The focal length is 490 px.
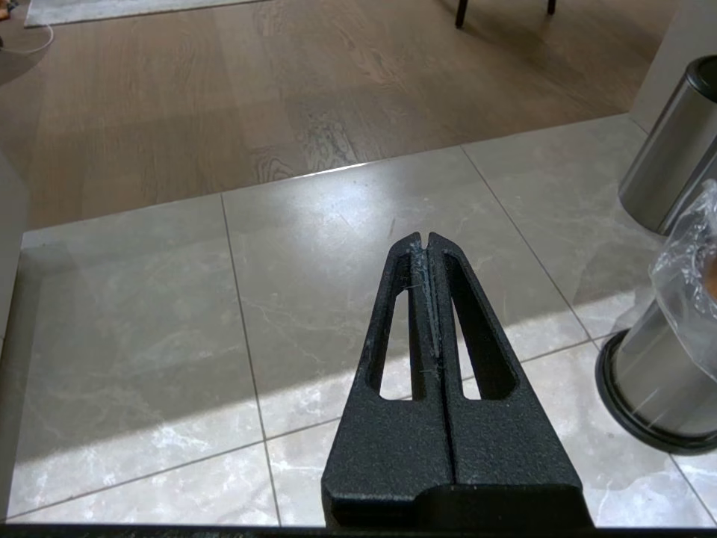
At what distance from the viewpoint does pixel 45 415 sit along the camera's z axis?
816 mm

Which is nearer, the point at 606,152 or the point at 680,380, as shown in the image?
the point at 680,380

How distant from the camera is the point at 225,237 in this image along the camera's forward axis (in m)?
1.066

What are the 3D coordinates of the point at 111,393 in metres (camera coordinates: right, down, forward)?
(-0.415, 0.210, 0.838)

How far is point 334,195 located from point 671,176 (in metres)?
0.716

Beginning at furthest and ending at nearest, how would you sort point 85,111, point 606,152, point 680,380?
1. point 85,111
2. point 606,152
3. point 680,380

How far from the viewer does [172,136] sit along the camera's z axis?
1.317 metres

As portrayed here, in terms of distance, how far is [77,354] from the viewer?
2.908 ft

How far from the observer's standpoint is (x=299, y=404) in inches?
32.21

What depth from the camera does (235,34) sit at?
5.522ft

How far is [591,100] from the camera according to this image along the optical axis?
4.581 feet

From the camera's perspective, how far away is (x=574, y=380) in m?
0.829

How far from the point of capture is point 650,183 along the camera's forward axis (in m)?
1.004

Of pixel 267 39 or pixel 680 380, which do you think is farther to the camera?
pixel 267 39

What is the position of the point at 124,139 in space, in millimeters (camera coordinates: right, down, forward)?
(-613, -340, 1310)

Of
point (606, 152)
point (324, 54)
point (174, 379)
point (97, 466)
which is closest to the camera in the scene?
point (97, 466)

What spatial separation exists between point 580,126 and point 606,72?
1.134 feet

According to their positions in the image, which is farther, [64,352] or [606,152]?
[606,152]

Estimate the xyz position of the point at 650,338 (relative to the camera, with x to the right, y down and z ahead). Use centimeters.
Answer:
(43.5, 10.4, 70.0)

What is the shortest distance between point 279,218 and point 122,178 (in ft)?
1.374

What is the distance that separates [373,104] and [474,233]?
0.559 meters

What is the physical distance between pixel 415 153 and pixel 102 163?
0.783 m

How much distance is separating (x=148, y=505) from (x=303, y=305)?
0.410 meters
